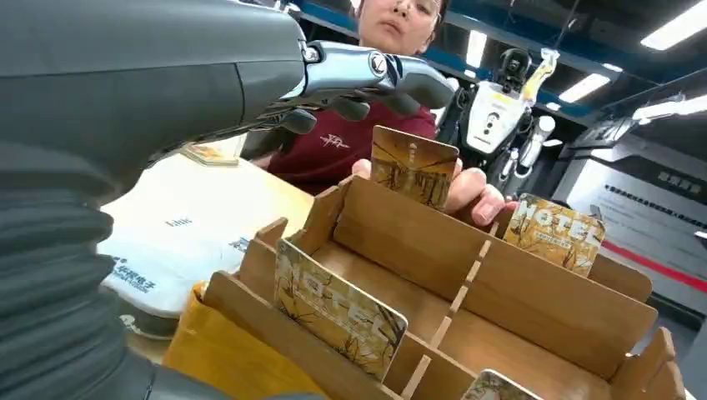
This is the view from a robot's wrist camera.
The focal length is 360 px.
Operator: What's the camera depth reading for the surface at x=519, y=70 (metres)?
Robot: 1.65
